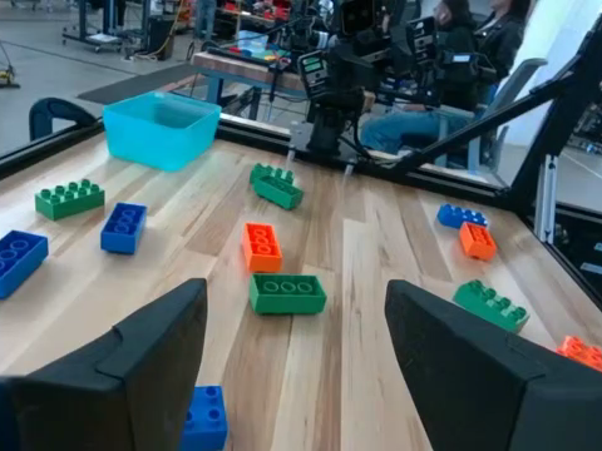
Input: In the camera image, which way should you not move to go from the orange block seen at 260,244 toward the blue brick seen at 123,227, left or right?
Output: right
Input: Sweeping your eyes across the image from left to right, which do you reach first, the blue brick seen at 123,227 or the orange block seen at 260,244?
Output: the blue brick
